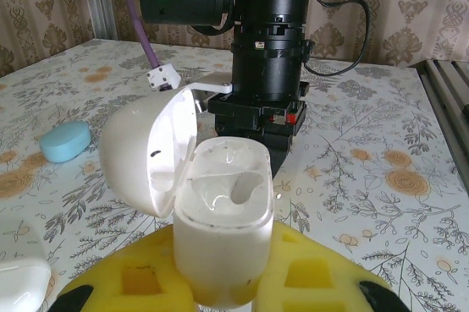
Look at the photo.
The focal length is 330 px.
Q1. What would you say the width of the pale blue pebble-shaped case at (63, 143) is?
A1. Probably around 5.7 centimetres.

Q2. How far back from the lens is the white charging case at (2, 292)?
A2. Roughly 20.9 centimetres from the viewpoint.

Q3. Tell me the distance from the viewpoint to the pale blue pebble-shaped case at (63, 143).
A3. Its depth is about 35.6 centimetres.

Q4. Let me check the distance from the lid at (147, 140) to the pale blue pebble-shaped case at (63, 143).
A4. Around 33.4 centimetres, point to point.

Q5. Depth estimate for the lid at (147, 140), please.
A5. It's roughly 6.1 centimetres from the lens.

